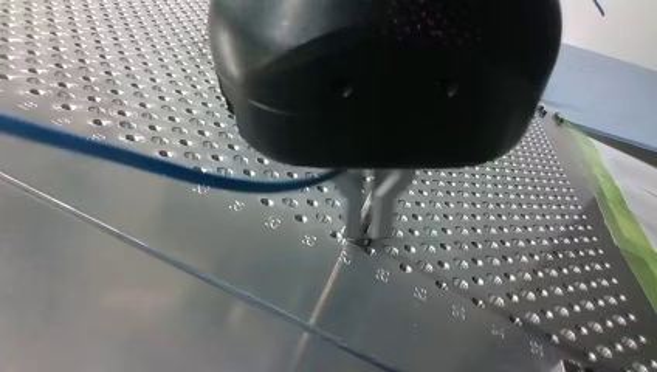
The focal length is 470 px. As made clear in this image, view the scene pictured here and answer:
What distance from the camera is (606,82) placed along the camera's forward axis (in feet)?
3.36

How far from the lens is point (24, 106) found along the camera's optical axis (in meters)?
0.24

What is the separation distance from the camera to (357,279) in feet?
0.72

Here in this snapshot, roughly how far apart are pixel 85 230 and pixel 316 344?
10.0 centimetres

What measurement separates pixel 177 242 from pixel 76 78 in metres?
0.16

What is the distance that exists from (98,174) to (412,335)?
158 millimetres

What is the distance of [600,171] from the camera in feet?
1.88

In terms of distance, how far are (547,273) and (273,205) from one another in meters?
0.18

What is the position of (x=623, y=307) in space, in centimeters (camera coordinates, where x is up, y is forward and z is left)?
(-6.6, 29.3, -18.0)

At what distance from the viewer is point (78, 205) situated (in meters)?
0.19

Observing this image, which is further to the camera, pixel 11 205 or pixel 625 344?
pixel 625 344

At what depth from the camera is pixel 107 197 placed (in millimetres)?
205

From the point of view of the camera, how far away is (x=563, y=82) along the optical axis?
0.97 m

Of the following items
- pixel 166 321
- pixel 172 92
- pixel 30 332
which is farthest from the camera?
pixel 172 92

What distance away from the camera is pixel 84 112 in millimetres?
257

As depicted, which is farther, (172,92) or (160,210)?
(172,92)

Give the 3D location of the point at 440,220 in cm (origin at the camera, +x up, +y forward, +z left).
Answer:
(-1.3, 30.3, -6.9)
